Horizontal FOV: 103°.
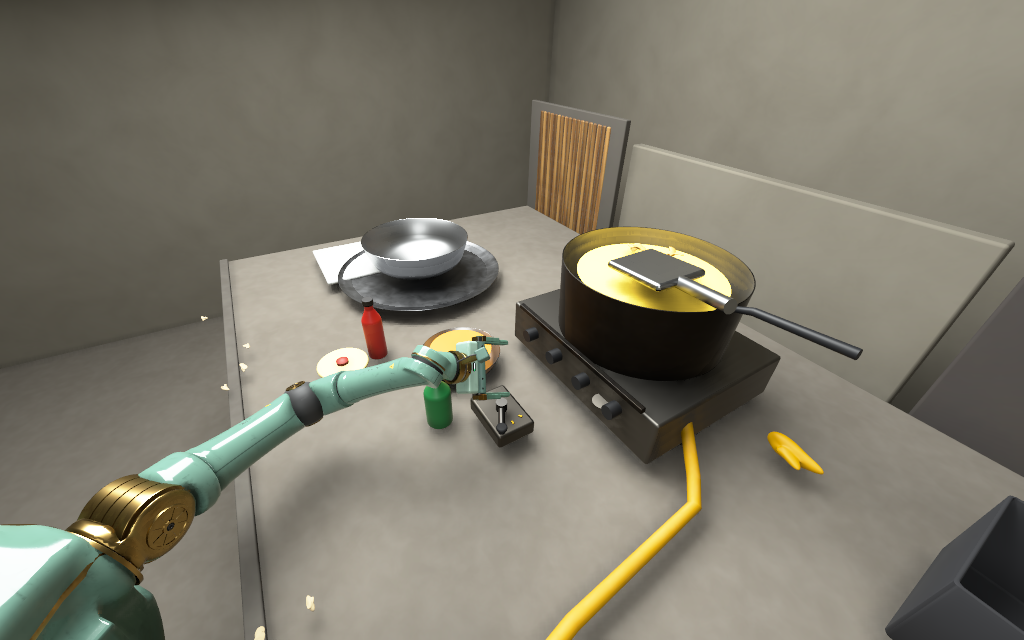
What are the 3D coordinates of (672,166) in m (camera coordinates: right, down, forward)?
(0.671, -0.642, 1.701)

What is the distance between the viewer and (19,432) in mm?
1972

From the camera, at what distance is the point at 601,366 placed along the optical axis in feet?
3.226

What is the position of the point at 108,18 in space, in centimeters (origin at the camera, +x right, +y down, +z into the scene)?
(-189.0, -141.3, 190.5)

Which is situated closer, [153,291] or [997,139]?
[997,139]

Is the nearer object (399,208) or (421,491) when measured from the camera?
(421,491)

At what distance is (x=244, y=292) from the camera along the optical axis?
1.529 meters

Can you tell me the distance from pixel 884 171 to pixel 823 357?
35.70 inches

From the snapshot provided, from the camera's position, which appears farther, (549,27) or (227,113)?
(549,27)

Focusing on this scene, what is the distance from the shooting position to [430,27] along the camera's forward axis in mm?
2609

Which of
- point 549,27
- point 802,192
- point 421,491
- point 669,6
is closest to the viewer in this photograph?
point 421,491

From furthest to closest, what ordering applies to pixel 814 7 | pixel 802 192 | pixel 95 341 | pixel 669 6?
pixel 95 341, pixel 669 6, pixel 814 7, pixel 802 192

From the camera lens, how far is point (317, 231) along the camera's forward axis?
286.5 cm

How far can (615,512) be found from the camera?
33.56 inches

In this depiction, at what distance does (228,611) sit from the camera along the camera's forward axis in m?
1.387

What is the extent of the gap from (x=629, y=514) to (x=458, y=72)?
2974mm

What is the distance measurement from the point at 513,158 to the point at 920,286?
2.816 m

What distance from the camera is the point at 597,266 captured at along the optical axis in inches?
41.98

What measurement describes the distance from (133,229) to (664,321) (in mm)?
2945

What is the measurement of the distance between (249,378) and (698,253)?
1324 mm

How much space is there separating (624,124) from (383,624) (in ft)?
6.210

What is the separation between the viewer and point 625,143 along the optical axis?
182.7 cm

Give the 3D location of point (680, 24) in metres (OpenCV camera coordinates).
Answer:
(0.918, -1.610, 2.216)
